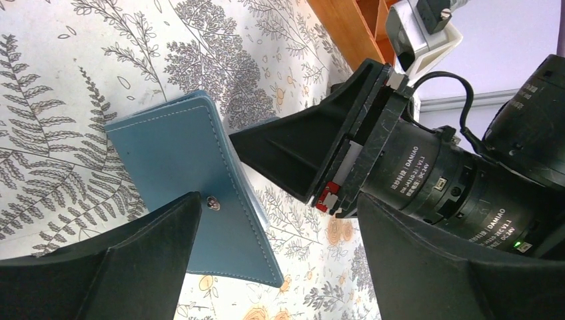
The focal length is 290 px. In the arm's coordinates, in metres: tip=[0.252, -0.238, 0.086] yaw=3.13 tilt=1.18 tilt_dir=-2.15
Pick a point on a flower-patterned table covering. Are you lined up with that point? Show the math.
Flower-patterned table covering: at (102, 57)
Spot straight below the gripper: (184, 191)
Gap right in the image ≈ -0.054 m
Gap up in the image ≈ 0.078 m
Image right, in the arm's axes = (cos(yaw), sin(yaw)) = (cos(3.13), sin(3.13)) = (-1.000, 0.012)
Image up, in the arm's axes = (-sin(yaw), cos(yaw)) = (-0.012, -1.000)
Move = gap right * image right + gap up * image up = -0.054 * (-1.000, 0.012) + 0.078 * (-0.012, -1.000) = (0.053, -0.079) m
New position = tip + move = (0.252, -0.238) + (0.053, -0.079) = (0.305, -0.317) m
Length of the move = sqrt(0.053^2 + (-0.079)^2) = 0.095 m
Lined up (within 0.02 m)? 0.095 >= 0.02, so no
